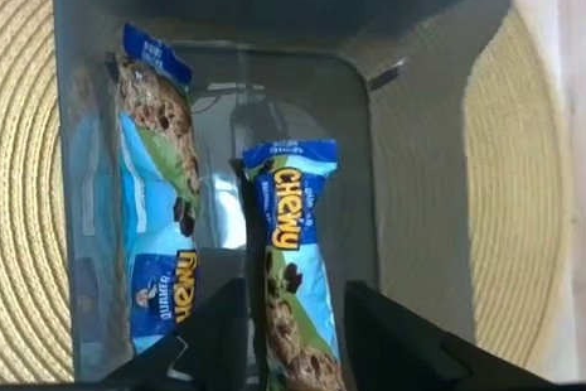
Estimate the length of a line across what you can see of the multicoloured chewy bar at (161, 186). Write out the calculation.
Physical size: about 2.7 cm
Edges: (124, 188), (198, 185)
Apparent size = sqrt((198 - 124)^2 + (188 - 185)^2) = 74 px
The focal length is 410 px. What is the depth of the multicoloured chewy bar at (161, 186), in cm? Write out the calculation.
Distance = focal length * physical size / apparent size = 410 * 2.7 / 74 = 15.0 cm
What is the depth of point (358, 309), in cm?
9.0
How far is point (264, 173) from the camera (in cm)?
16.9
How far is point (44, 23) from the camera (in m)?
0.169
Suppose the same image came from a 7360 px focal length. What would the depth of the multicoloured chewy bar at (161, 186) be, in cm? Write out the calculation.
Distance = focal length * physical size / apparent size = 7360 * 2.7 / 74 = 268.5 cm
